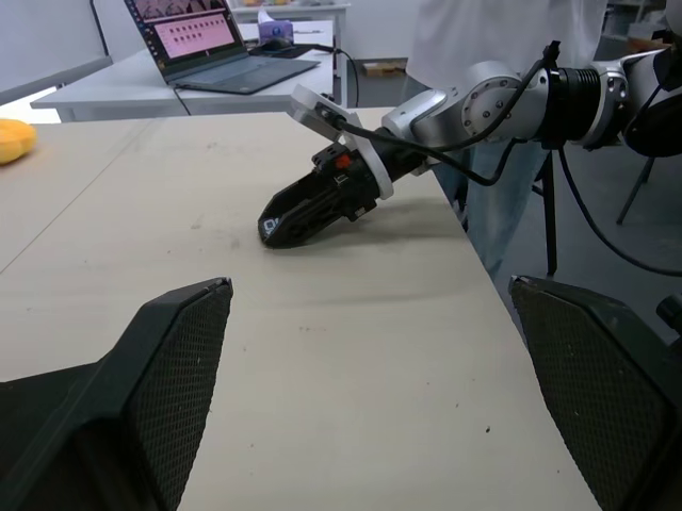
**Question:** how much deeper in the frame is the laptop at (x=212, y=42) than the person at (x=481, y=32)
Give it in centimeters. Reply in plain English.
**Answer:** It's 26 cm deeper.

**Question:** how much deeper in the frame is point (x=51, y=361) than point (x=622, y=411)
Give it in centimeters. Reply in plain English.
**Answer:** It's 19 cm deeper.

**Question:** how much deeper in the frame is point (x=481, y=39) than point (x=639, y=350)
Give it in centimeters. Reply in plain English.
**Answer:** It's 76 cm deeper.

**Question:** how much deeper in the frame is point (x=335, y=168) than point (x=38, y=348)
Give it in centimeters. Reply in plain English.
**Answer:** It's 7 cm deeper.

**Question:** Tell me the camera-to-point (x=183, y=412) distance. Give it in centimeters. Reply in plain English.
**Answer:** It's roughly 7 cm from the lens.

